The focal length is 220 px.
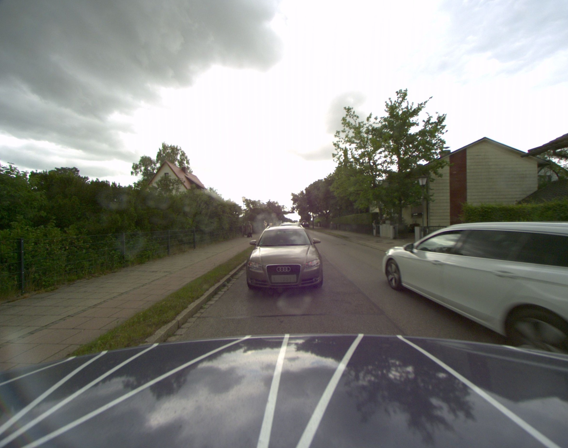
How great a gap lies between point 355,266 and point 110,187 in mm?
9111

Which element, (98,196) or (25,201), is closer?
(25,201)

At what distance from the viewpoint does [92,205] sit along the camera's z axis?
7008 mm

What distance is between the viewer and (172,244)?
9.75 m

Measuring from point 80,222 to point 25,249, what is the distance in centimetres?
307

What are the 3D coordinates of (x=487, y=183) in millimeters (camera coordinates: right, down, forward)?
(18282, -3657, 19293)

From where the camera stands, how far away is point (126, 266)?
687cm

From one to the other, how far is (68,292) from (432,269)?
7389 millimetres

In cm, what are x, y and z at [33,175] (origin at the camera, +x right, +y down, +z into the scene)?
(-783, -150, 701)

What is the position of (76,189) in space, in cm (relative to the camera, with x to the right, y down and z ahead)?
(-637, -105, 685)

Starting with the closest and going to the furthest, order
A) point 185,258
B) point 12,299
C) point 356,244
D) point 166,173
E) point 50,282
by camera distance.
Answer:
point 12,299 → point 50,282 → point 185,258 → point 356,244 → point 166,173

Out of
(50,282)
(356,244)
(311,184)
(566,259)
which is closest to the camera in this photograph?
(566,259)

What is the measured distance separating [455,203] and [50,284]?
25.4 metres

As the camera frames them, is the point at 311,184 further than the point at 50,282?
Yes

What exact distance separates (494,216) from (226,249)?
51.0ft

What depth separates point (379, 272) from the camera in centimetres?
707

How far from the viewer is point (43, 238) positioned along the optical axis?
5.32 m

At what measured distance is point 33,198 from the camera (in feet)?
18.5

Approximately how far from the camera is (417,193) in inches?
667

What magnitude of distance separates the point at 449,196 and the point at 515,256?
21.4 metres

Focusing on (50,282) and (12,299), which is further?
(50,282)

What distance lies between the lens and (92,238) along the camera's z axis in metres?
6.33

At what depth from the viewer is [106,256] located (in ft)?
20.9
